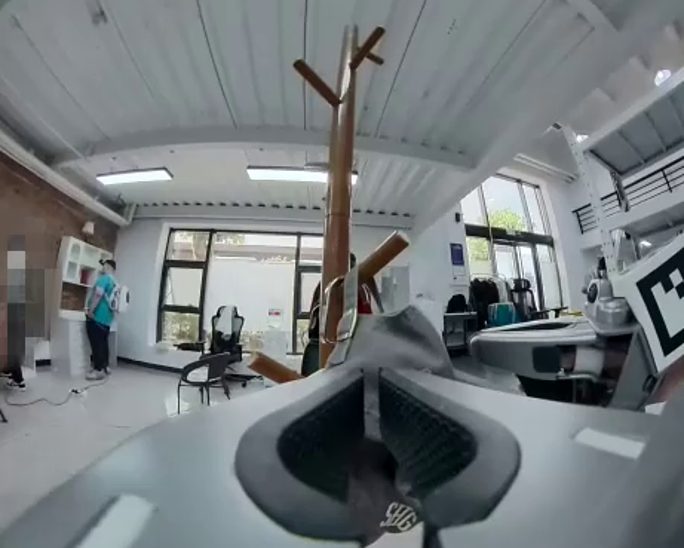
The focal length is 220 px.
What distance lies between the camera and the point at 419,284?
3787 millimetres

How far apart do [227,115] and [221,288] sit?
2.850 m

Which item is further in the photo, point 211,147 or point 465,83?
point 211,147

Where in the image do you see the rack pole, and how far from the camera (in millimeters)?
(340, 177), 262 millimeters

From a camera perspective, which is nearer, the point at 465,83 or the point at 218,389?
the point at 465,83

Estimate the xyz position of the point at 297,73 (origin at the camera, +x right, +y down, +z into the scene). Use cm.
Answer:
(-40.2, -159.1, 140.7)

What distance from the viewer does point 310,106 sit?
174.9 cm

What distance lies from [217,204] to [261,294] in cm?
180.9

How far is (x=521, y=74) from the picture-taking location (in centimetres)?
108.0

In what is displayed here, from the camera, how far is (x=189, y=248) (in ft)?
12.573

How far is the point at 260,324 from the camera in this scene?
12.312 feet

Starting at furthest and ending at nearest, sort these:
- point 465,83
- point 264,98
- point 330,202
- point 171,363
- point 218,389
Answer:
point 171,363, point 218,389, point 264,98, point 465,83, point 330,202

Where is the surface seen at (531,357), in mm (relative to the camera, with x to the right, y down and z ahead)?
(138, 65, 128)

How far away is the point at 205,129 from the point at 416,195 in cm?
294.3

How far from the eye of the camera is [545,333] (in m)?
0.129

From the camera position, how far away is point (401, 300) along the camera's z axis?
3430mm

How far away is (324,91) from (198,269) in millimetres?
4391

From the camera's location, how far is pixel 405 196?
3325 mm
